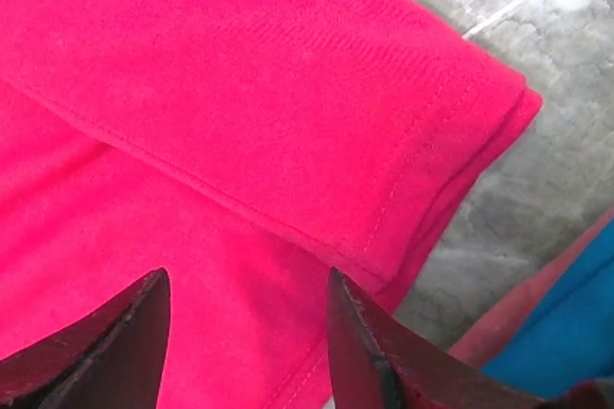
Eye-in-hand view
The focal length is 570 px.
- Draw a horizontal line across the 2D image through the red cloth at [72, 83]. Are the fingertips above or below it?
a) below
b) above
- a) below
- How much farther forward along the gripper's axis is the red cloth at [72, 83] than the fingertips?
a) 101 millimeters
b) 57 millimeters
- b) 57 millimeters
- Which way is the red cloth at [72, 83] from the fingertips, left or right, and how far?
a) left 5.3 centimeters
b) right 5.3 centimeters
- a) left 5.3 centimeters
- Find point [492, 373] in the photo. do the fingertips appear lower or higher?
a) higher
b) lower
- a) higher
